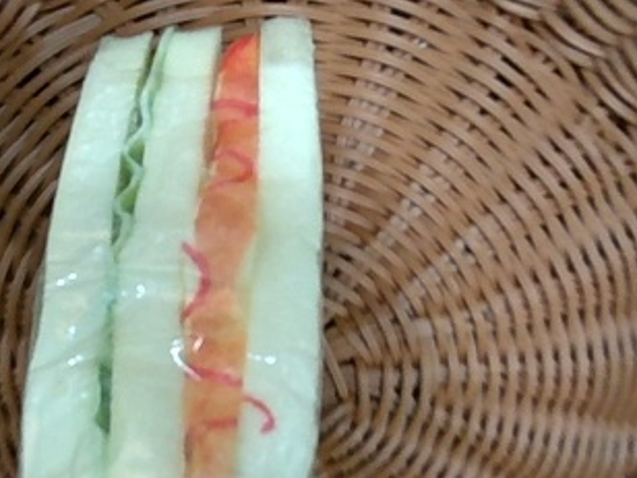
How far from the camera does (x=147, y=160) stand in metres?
0.156

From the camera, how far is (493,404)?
0.229 meters

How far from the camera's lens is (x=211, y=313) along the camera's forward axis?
5.54 inches

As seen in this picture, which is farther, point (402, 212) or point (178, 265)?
point (402, 212)

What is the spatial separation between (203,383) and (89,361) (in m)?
0.020

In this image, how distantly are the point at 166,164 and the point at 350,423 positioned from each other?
4.24 inches

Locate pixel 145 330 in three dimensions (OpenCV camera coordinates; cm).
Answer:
(-3.0, 1.6, 13.8)

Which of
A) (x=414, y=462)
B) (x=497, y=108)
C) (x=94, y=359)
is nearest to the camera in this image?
(x=94, y=359)

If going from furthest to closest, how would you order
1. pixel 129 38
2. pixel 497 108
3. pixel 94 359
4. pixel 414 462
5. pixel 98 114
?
pixel 414 462
pixel 497 108
pixel 129 38
pixel 98 114
pixel 94 359

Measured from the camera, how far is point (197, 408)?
13.3 centimetres

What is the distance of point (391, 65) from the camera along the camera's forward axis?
0.207m

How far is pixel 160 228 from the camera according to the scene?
5.81 inches

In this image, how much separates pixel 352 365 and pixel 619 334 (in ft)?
0.240

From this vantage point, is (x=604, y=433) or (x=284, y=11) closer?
(x=284, y=11)

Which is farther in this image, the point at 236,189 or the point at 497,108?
the point at 497,108

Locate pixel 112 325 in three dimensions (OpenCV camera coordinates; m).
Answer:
(-0.036, 0.015, 0.138)

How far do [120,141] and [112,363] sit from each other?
1.87 inches

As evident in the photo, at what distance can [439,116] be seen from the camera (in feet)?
0.691

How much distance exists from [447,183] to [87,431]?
121 mm

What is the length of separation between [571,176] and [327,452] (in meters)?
0.100

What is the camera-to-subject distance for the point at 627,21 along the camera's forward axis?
0.632 ft

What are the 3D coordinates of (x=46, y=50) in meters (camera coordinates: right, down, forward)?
(-0.070, -0.049, 0.201)

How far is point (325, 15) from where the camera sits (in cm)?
20.3
